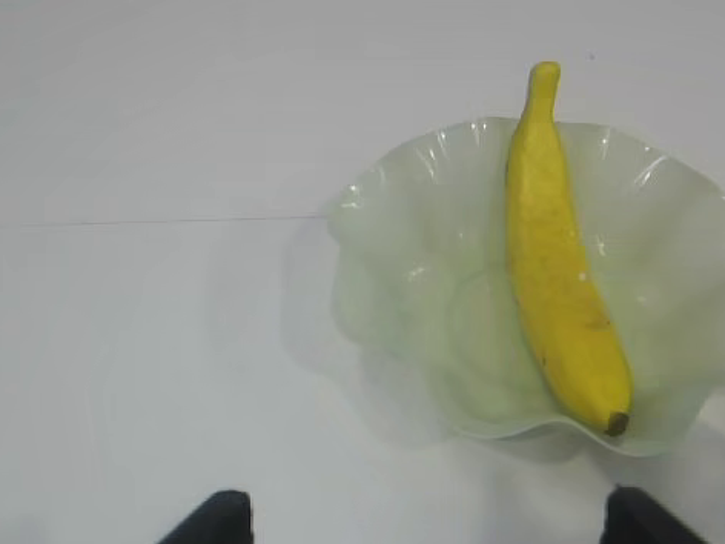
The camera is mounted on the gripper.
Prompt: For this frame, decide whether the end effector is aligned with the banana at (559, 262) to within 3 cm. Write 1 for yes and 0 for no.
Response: 0

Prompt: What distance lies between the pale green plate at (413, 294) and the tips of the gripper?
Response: about 29.8 cm

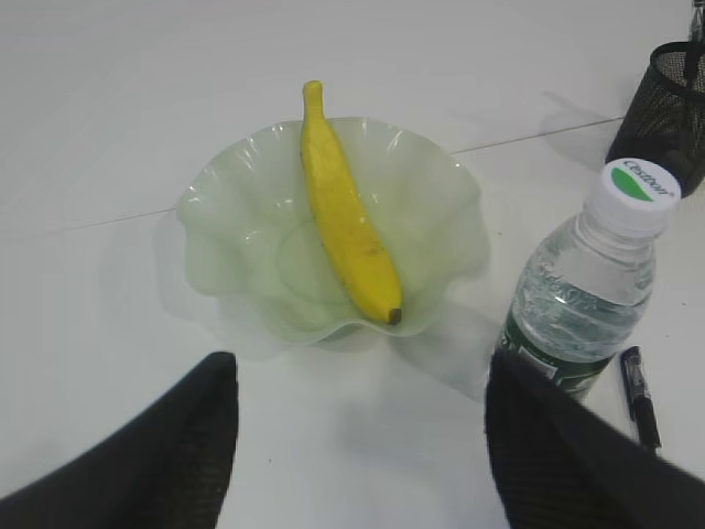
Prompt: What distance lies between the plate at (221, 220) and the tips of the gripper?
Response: about 30.4 cm

